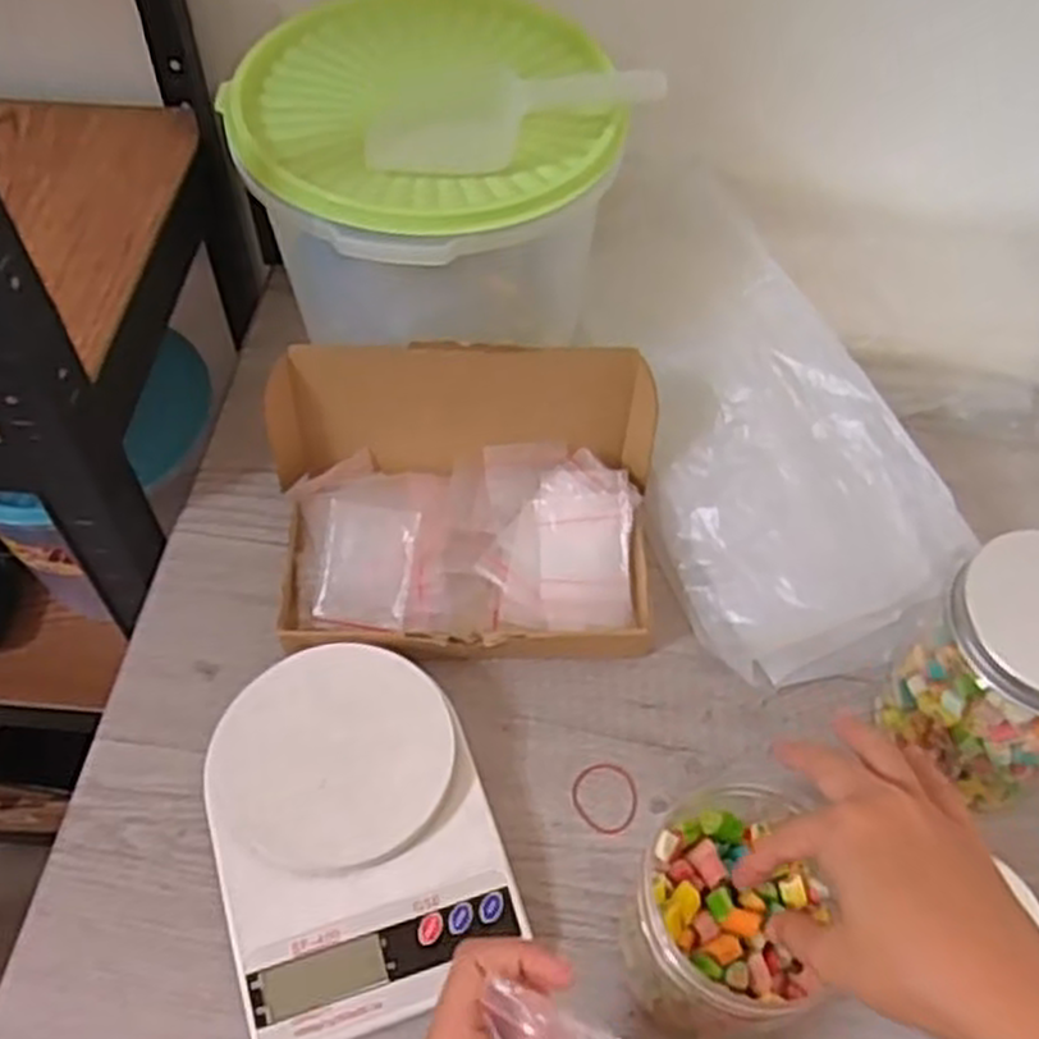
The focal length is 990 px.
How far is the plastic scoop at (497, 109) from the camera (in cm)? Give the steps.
Endpoints: (364, 136), (666, 94)
Actual size ≈ 15.6 cm
Size in pixels = √((666 − 364)² + (136 − 94)²) = 305 px
Depth = focal length × actual size / size in pixels = 990 × 15.6 / 305 = 50.6 cm
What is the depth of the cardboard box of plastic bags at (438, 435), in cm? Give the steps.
Endpoints: (264, 422), (657, 422)
Actual size ≈ 21.9 cm
Size in pixels = 657 − 264 = 393 px
Depth = focal length × actual size / size in pixels = 990 × 21.9 / 393 = 55.2 cm
